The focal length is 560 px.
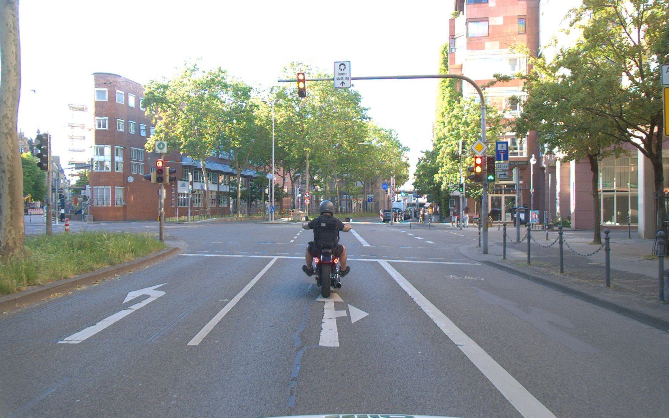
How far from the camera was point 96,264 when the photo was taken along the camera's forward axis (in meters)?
12.1

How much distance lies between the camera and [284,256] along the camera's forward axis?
664 inches

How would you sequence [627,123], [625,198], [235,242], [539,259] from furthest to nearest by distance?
[625,198], [235,242], [627,123], [539,259]

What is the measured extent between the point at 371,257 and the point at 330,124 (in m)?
41.5

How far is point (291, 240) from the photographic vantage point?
78.4 ft

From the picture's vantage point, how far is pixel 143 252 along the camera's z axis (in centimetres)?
1493

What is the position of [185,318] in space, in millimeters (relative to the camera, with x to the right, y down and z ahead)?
(-2096, 1466, 7659)

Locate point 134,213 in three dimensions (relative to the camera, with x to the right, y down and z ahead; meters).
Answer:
(-27.24, 0.94, 74.57)

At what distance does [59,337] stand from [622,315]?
7.59 meters

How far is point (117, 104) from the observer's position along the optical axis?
7118 cm

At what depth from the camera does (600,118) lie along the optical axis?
55.6 ft

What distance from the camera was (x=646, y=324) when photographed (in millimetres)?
7687

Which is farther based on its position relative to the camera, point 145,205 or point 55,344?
point 145,205

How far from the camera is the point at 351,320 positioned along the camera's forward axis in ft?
25.0

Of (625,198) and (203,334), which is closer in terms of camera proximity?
(203,334)

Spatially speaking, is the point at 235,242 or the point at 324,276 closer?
the point at 324,276

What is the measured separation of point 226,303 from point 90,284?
3.48 metres

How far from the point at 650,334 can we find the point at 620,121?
1062cm

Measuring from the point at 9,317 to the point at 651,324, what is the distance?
880 centimetres

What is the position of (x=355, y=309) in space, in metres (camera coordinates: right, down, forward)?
(0.23, 1.48, 8.36)

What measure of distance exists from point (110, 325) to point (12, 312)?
75.4 inches

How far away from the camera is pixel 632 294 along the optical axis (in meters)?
9.19

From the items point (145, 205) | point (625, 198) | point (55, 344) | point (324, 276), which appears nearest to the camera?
point (55, 344)
